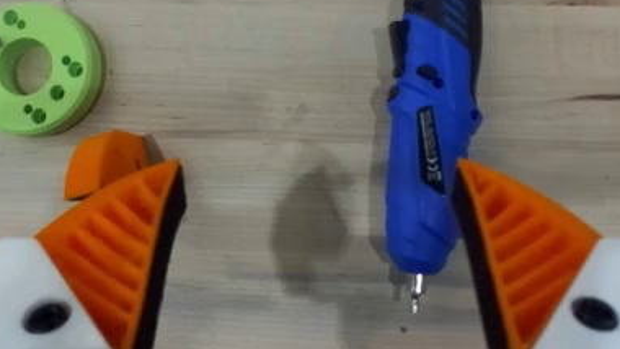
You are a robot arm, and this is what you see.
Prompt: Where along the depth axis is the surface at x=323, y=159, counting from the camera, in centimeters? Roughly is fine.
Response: 39 cm.

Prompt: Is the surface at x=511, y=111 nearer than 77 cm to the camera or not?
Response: Yes.

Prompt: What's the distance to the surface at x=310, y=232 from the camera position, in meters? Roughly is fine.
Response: 0.38 m.

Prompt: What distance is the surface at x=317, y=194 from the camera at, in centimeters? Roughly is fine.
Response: 39 cm.

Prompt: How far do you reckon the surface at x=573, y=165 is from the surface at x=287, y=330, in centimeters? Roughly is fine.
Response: 21 cm.

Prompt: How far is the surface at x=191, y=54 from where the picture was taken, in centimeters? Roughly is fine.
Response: 41 cm.

